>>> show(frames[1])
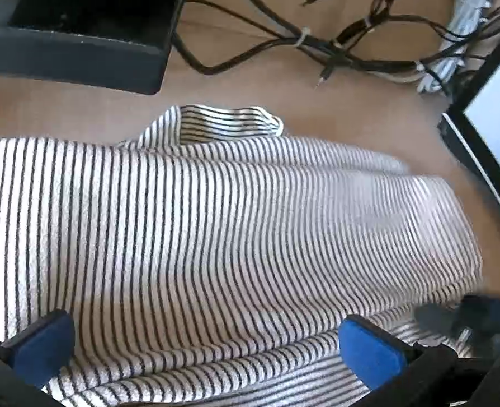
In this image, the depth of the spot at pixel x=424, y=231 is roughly 22.8 cm.
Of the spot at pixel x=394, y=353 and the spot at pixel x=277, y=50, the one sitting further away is the spot at pixel x=277, y=50.
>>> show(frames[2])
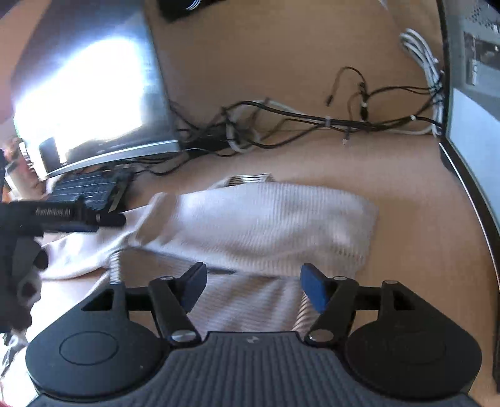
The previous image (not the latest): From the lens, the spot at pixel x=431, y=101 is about 47.8 cm away.
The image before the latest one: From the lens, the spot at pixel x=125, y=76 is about 13.1 cm away.
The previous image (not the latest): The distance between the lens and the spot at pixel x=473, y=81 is 39.5 cm.
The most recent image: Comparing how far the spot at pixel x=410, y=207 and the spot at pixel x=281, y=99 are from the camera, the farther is the spot at pixel x=281, y=99.
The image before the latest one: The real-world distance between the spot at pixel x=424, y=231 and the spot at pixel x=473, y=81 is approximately 26.5 cm.
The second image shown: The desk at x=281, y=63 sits 34.5 cm from the camera.
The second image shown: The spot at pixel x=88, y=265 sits 28.7 cm from the camera.
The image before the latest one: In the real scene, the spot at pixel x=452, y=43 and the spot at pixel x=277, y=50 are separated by 21.7 cm, point to point.
